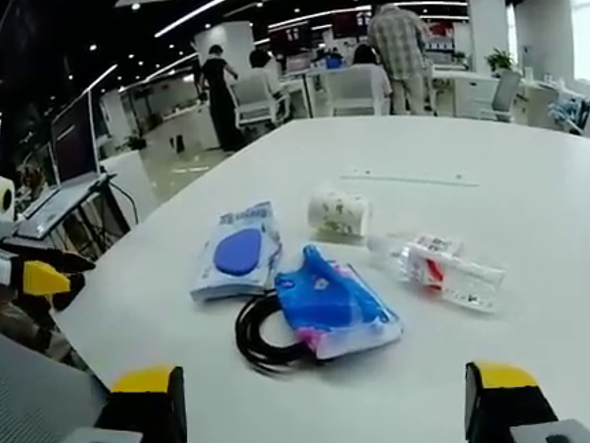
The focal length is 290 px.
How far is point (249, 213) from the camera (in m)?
0.491
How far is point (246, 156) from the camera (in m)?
0.862
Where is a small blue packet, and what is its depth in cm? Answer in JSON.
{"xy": [241, 254], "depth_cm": 41.2}
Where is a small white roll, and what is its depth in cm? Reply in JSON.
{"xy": [340, 213], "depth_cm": 40.0}
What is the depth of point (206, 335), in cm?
31.0
